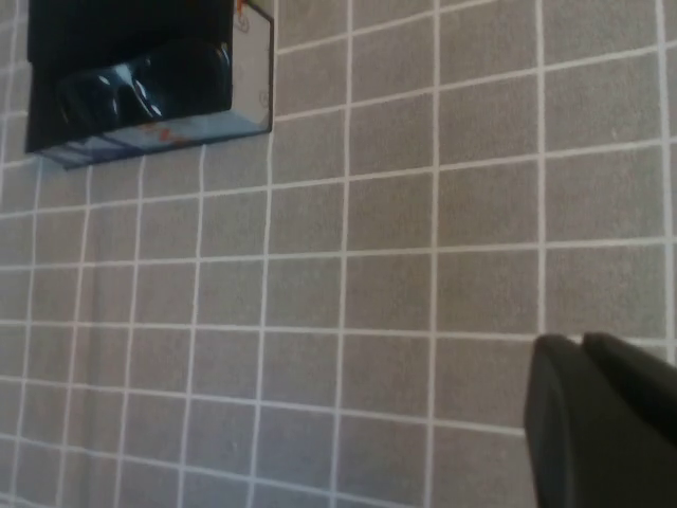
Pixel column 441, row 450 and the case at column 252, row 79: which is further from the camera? That would be the case at column 252, row 79.
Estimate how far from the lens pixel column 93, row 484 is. Around 38.8 cm.
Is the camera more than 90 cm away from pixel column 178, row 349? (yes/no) No.
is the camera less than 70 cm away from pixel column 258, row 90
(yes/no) Yes.
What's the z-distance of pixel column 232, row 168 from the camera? I'd say 36.7 cm.
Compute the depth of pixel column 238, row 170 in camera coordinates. The camera is 36.5 cm from pixel column 238, row 170.
